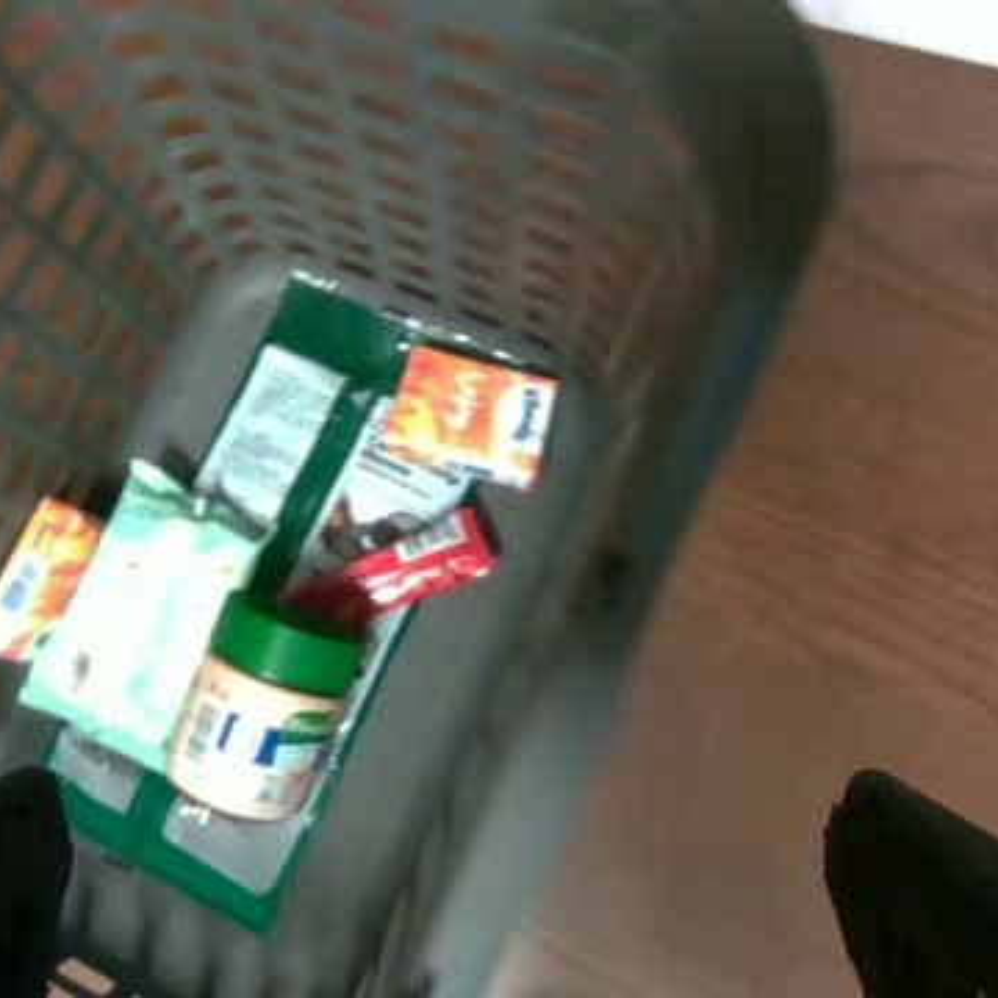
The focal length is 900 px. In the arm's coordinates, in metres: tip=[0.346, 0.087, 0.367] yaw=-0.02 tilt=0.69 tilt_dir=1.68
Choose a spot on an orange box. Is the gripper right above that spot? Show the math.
Orange box: at (467, 425)
Where the gripper would land: (509, 731)
Gap right in the image ~ -0.018 m
Gap up in the image ~ 0.146 m
Image right, in the arm's axes = (cos(yaw), sin(yaw)) = (cos(-0.02), sin(-0.02)) = (1.000, -0.020)
Image up, in the arm's axes = (-sin(yaw), cos(yaw)) = (0.020, 1.000)
Move = gap right * image right + gap up * image up = -0.018 * (1.000, -0.020) + 0.146 * (0.020, 1.000) = (-0.015, 0.146) m
Goal = tip + move = (0.346, 0.087) + (-0.015, 0.146) = (0.331, 0.233) m
Length of the move = sqrt((-0.015)**2 + 0.146**2) = 0.147 m
Lined up (within 0.02 m)? 0.147 >= 0.02, so no
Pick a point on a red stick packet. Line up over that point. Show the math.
Red stick packet: at (442, 555)
Where the gripper would land: (509, 731)
Gap right in the image ~ -0.030 m
Gap up in the image ~ 0.082 m
Image right, in the arm's axes = (cos(yaw), sin(yaw)) = (cos(-0.02), sin(-0.02)) = (1.000, -0.020)
Image up, in the arm's axes = (-sin(yaw), cos(yaw)) = (0.020, 1.000)
Move = gap right * image right + gap up * image up = -0.030 * (1.000, -0.020) + 0.082 * (0.020, 1.000) = (-0.028, 0.083) m
Goal = tip + move = (0.346, 0.087) + (-0.028, 0.083) = (0.318, 0.170) m
Length of the move = sqrt((-0.028)**2 + 0.083**2) = 0.088 m
Lined up before the move (within 0.02 m)? 0.088 >= 0.02, so no
